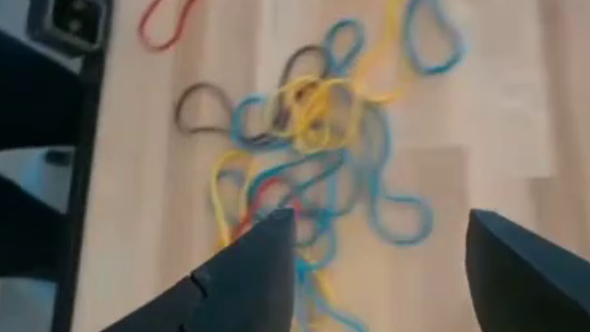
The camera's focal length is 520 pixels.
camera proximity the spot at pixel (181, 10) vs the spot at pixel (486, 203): the spot at pixel (486, 203)
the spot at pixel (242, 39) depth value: 36.3 cm
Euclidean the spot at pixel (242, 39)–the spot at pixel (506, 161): 19.6 cm
